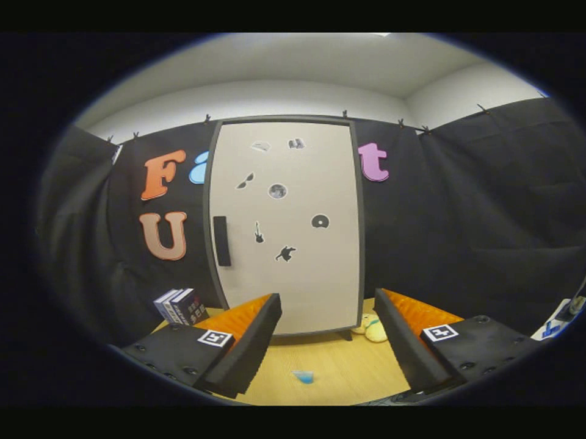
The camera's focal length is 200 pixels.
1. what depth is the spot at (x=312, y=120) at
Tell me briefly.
Its depth is about 560 millimeters.
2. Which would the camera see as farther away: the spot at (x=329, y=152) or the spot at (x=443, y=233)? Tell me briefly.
The spot at (x=443, y=233) is more distant.
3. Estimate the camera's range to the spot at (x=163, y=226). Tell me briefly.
Somewhere near 943 millimeters.
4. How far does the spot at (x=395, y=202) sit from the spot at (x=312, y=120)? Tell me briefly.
roughly 810 millimeters
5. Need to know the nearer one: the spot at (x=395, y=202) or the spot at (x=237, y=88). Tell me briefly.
The spot at (x=395, y=202) is closer to the camera.
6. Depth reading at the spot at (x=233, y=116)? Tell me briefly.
2046 millimeters from the camera.
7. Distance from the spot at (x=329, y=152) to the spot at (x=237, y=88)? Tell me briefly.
~2537 millimeters
